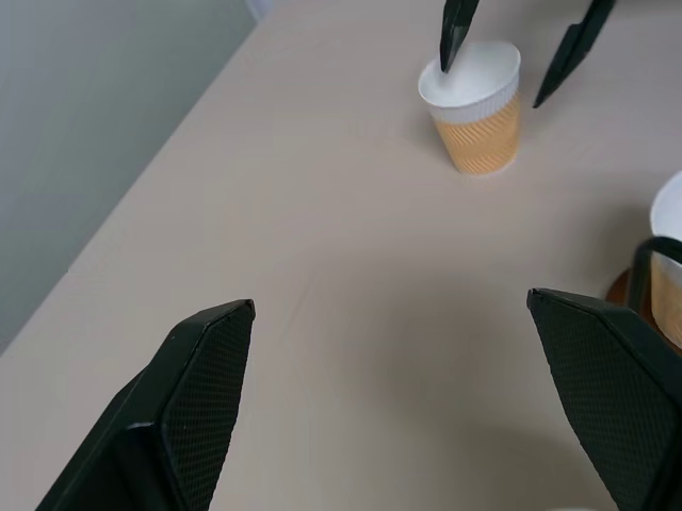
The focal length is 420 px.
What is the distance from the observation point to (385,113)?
17.81 inches

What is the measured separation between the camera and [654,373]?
0.205 feet

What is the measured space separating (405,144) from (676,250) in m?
0.286

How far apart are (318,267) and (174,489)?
1.017ft

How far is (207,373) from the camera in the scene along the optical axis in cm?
7.4

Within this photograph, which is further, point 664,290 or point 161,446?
point 664,290

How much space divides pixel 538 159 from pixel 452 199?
0.242 feet

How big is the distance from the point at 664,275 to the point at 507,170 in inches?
7.06

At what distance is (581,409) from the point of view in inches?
3.20

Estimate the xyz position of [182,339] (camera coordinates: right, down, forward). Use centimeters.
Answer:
(-2.8, 1.5, 7.5)

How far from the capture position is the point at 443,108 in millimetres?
297

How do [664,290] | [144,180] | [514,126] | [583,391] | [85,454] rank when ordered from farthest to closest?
1. [144,180]
2. [514,126]
3. [664,290]
4. [583,391]
5. [85,454]

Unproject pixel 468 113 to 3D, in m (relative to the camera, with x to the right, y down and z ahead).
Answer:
(0.089, -0.101, 0.293)

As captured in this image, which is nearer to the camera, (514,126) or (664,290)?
(664,290)

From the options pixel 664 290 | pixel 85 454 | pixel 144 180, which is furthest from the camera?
pixel 144 180

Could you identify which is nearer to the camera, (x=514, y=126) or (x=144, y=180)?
(x=514, y=126)

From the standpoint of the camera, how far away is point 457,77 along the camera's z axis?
0.324 metres

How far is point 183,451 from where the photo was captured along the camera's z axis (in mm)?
64

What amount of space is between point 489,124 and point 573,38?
0.072 m

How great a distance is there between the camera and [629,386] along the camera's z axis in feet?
0.220

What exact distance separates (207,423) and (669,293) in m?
0.201

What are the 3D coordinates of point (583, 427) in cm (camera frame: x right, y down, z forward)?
(4.7, 3.3, 8.1)

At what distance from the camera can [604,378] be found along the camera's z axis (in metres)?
0.073
